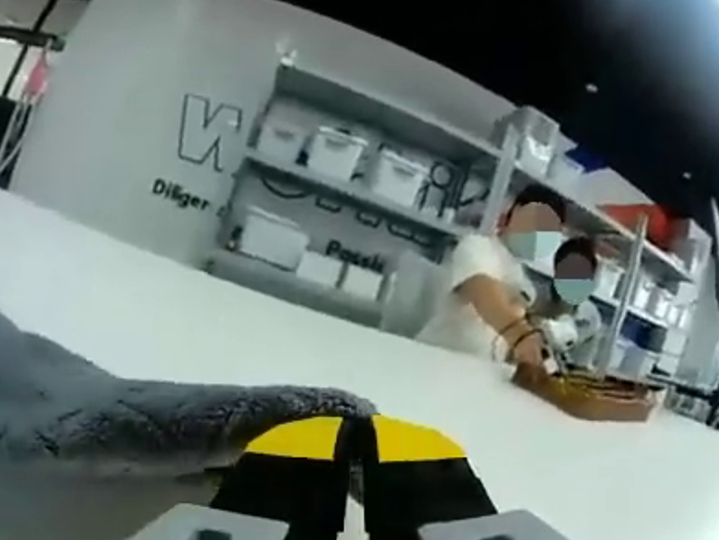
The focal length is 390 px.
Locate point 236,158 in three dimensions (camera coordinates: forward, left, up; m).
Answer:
(2.511, 0.845, 0.758)

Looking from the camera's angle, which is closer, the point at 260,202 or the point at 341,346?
the point at 341,346

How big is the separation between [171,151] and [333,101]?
3.853ft

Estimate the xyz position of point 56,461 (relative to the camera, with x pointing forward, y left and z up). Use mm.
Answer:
(131, 146, -99)

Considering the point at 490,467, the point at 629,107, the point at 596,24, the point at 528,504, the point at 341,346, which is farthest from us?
the point at 629,107

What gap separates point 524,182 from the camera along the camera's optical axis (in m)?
2.506

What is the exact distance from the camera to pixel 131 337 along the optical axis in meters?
0.370

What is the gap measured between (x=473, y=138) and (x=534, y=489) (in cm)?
226.0

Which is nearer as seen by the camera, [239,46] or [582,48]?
[582,48]

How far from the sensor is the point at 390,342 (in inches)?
35.81

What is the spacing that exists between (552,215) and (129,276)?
128.4cm

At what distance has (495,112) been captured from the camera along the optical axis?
295.7 centimetres

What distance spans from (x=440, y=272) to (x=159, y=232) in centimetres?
197.4

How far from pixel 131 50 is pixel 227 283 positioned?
2450 mm

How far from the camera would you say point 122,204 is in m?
2.348

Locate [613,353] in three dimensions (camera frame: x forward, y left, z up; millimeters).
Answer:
(2877, -2243, -780)

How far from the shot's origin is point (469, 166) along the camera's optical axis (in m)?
2.801

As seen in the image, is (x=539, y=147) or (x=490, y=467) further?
(x=539, y=147)

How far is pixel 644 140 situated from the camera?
2.661 meters

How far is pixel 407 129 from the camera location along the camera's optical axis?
2.455m

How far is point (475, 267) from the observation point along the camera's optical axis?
124.1cm

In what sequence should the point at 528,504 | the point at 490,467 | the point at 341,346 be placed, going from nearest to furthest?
the point at 528,504
the point at 490,467
the point at 341,346

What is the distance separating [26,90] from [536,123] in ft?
11.823
